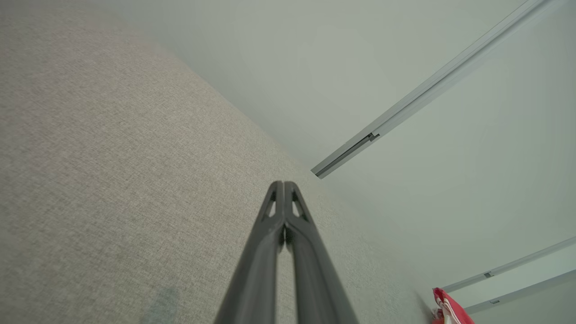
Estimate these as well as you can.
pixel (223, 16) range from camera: 51.8 cm
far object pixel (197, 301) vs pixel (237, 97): pixel (237, 97)
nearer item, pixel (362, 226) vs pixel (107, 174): pixel (107, 174)
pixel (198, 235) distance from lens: 18.1 cm
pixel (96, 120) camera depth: 18.0 cm
